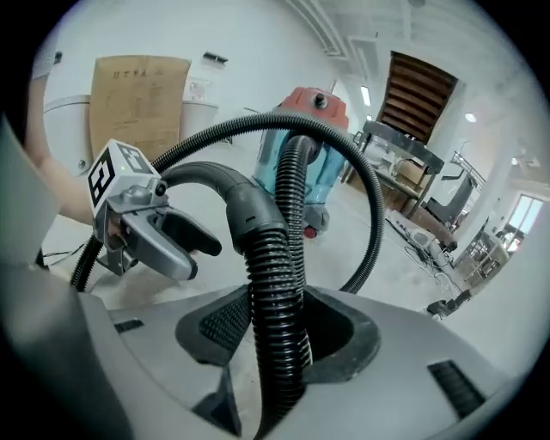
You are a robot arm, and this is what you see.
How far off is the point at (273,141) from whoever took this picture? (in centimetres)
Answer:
36.4 cm
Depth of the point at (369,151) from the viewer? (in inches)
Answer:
77.6 in
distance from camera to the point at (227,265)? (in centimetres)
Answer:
29.5 cm
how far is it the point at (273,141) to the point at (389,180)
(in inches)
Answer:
66.3 in
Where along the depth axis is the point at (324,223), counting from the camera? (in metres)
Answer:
0.390 m
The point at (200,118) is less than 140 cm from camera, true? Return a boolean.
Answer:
True
